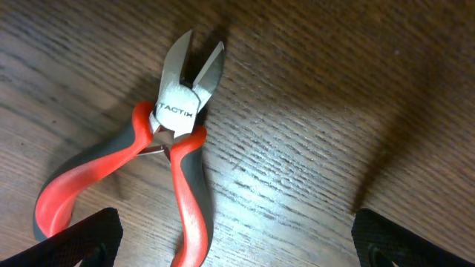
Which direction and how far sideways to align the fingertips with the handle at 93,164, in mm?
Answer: left 49
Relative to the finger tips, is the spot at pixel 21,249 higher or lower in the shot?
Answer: Lower
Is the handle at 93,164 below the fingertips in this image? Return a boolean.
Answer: False
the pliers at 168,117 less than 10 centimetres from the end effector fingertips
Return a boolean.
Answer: True
